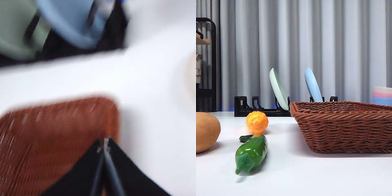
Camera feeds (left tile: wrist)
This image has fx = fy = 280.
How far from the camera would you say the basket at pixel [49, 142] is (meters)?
Around 0.445 m.
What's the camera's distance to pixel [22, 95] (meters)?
Around 0.573 m.
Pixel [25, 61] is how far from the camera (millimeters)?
Around 631 mm.
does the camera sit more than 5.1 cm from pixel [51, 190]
yes
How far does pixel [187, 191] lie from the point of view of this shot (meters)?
Roughly 0.337 m from the viewpoint.
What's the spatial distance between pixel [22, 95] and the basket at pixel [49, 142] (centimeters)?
Looks like 16.8 cm.
